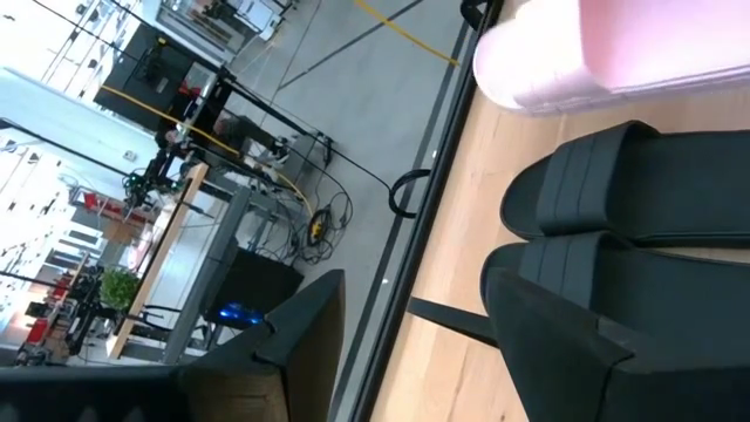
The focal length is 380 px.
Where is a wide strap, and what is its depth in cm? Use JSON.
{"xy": [571, 204], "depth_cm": 29.1}
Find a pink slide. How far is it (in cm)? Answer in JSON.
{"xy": [584, 54], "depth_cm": 27.8}
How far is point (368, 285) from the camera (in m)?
1.97
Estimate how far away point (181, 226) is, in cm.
234.3
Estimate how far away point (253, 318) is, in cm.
240.5
